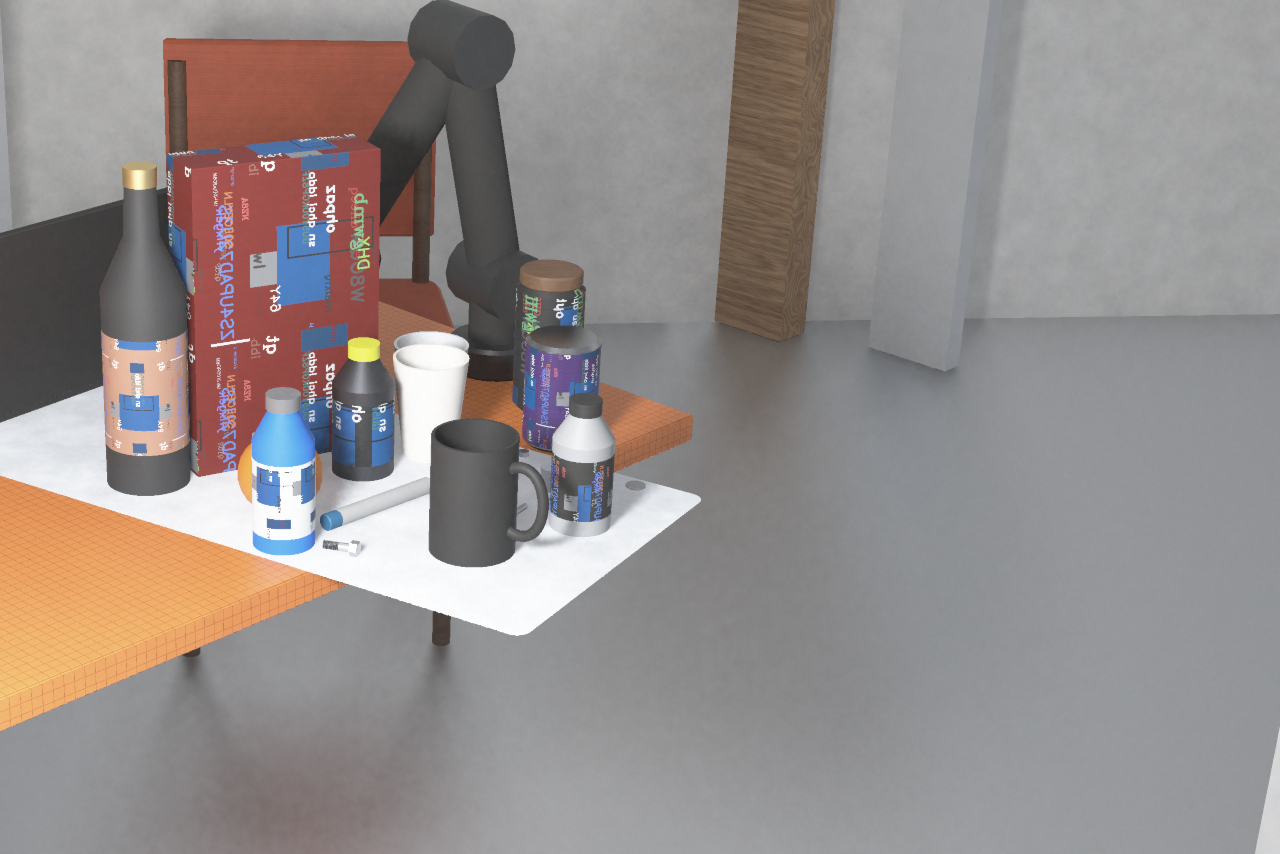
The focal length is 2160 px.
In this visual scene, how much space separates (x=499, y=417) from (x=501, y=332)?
12.7 cm

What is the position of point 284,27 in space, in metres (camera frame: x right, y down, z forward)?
(-0.716, -0.804, 4.350)

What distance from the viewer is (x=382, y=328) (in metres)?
2.421

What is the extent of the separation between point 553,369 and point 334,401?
21.5cm

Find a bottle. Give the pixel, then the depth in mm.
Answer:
(144, 351), 1923 mm

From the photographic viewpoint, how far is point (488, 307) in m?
2.258

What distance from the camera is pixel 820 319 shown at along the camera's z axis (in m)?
4.838

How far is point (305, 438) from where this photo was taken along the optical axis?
6.086ft

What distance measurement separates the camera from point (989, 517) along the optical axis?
3.904m

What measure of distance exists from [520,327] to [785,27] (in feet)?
7.951

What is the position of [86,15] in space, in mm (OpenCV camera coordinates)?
(-1092, -812, 4263)

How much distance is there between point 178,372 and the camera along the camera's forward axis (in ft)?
6.402

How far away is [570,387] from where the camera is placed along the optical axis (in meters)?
2.094

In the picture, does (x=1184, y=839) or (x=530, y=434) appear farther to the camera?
(x=1184, y=839)

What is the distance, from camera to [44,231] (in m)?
2.040

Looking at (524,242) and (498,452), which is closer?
(498,452)

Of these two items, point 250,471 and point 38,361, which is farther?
point 38,361

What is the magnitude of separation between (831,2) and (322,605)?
178.9cm
